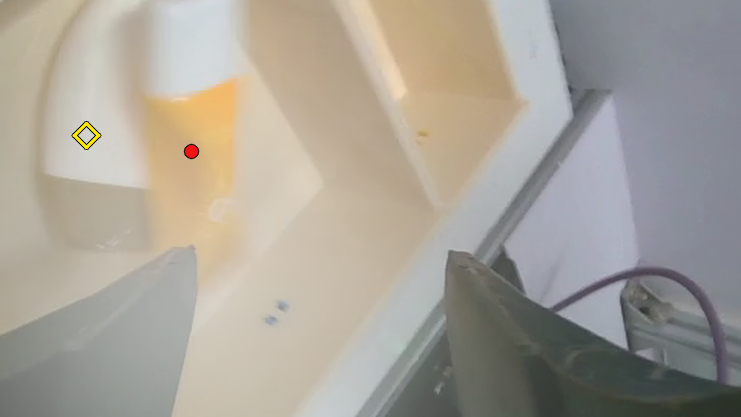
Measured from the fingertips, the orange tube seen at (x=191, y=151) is 62 mm away.
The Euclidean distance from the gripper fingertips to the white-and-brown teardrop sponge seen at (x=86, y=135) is 92 mm.
